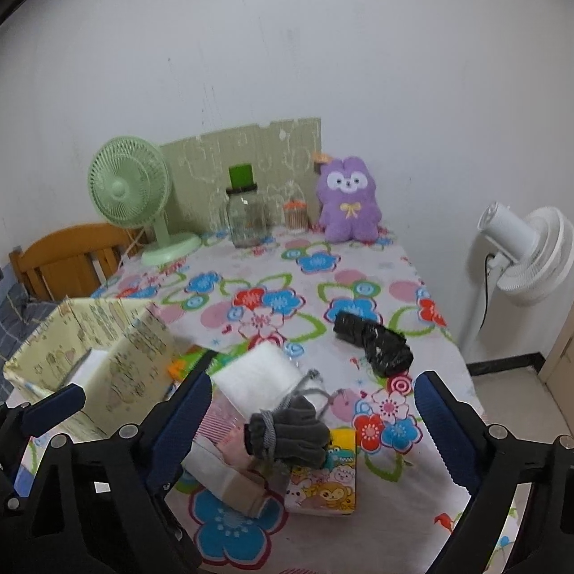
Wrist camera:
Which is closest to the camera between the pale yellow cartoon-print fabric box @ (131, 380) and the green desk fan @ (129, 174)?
pale yellow cartoon-print fabric box
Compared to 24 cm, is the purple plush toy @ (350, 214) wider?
No.
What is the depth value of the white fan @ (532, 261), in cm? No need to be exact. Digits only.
51
